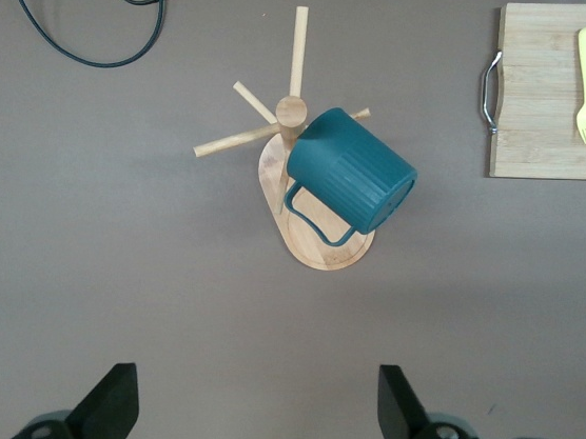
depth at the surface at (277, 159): 0.594 m
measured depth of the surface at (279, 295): 0.615 m
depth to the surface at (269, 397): 0.623 m
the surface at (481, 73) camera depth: 0.599 m
